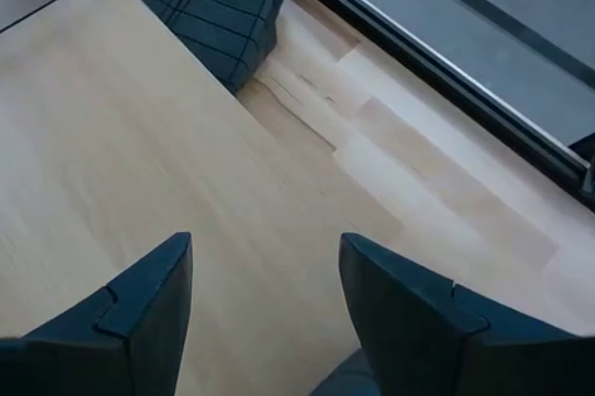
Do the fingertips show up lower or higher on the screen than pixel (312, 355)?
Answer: Higher.
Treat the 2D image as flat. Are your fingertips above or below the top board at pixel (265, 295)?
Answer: Above.
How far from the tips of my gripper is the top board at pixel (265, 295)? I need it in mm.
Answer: Approx. 115 millimetres.
